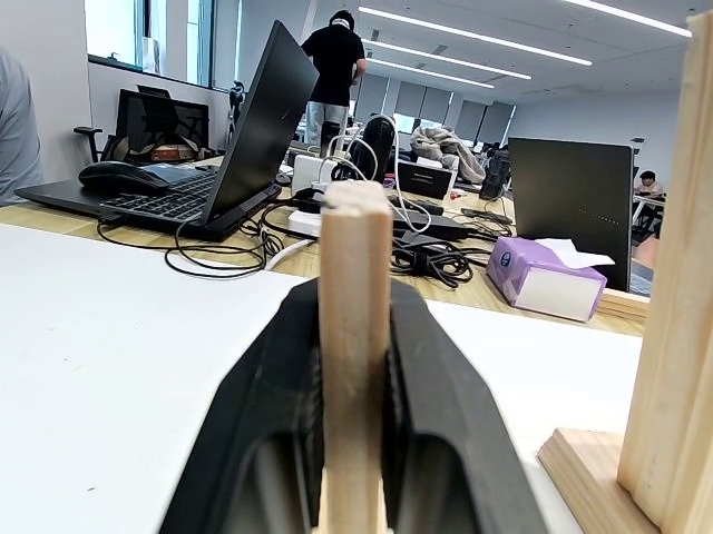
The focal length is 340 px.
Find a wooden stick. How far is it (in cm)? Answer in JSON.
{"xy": [353, 334], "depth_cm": 6.5}
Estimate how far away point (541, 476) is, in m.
0.196
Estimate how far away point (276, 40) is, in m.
0.359
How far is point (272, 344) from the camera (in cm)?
6.6
